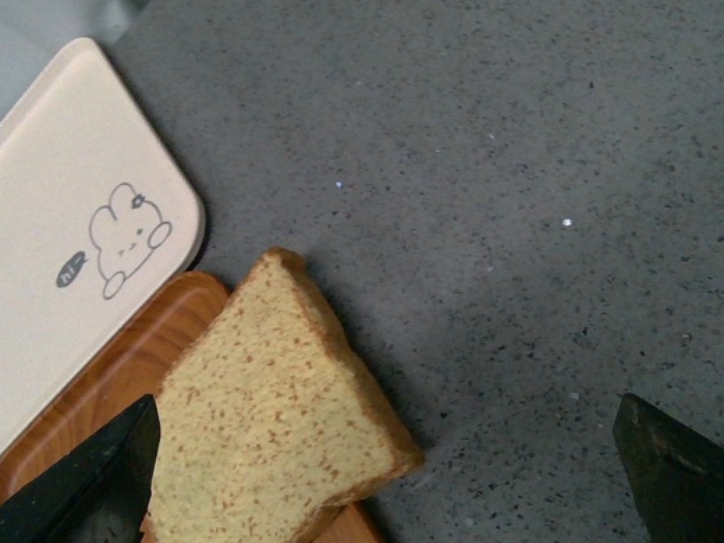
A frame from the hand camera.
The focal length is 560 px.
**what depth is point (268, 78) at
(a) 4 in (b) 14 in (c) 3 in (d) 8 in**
(b) 14 in

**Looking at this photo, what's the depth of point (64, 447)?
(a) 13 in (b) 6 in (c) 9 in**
(a) 13 in

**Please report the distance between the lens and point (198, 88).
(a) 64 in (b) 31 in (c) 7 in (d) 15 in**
(d) 15 in

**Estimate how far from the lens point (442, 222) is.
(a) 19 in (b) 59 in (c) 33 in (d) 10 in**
(d) 10 in

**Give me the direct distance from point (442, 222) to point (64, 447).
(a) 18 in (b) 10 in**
(b) 10 in

